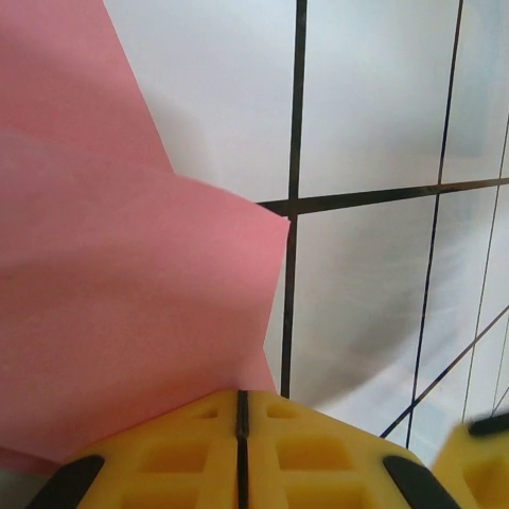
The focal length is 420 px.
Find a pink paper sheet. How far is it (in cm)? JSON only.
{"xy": [86, 292], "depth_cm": 6.5}
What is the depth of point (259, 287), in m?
0.10
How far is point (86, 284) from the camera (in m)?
0.07
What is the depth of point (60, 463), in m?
0.07
